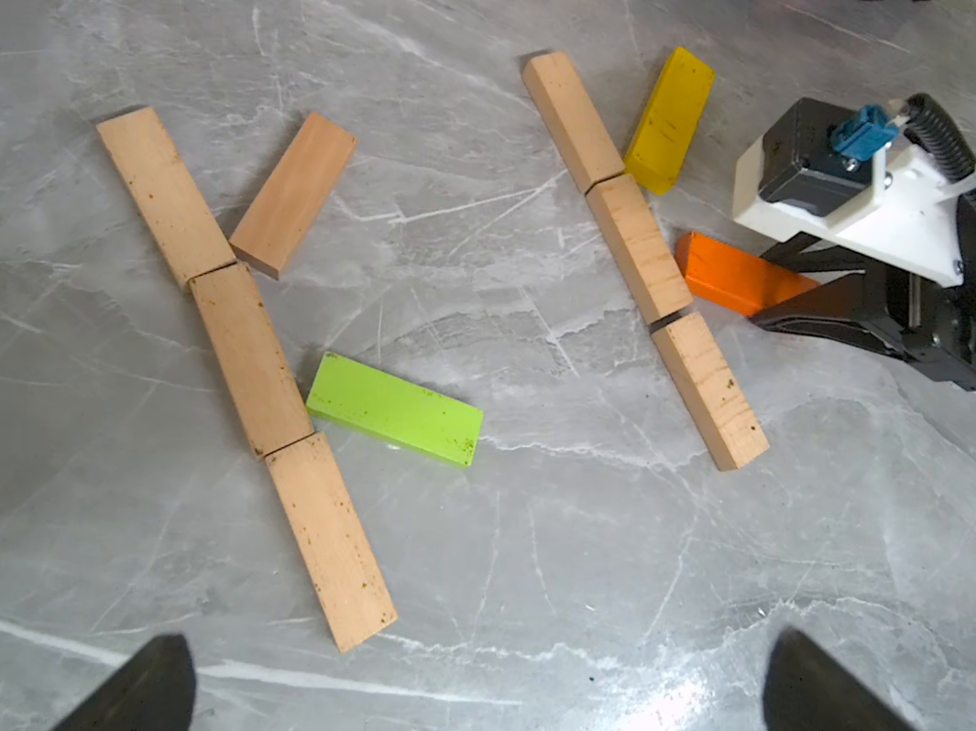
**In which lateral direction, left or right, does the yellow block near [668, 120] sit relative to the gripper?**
Right.

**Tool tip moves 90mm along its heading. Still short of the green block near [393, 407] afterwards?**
Yes.

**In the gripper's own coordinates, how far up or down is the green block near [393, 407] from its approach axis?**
Down: 63mm.

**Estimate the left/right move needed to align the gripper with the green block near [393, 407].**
Left: 35mm.

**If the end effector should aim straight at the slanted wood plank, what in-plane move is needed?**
Left: 82mm / up: 9mm.

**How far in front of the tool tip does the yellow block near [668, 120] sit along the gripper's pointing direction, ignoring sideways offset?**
311mm.

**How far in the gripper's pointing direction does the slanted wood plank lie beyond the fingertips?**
212mm.

